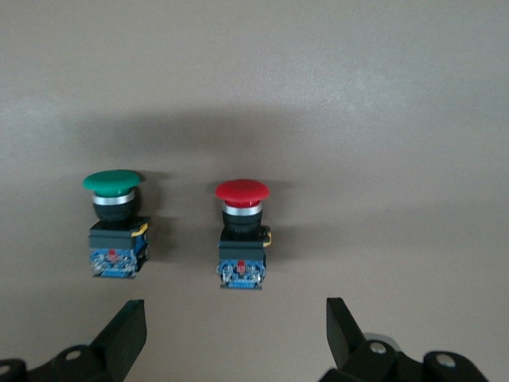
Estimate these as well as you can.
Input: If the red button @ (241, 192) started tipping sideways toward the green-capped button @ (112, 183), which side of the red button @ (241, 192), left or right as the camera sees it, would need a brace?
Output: left
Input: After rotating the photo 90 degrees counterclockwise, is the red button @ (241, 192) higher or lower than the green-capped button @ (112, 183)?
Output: higher
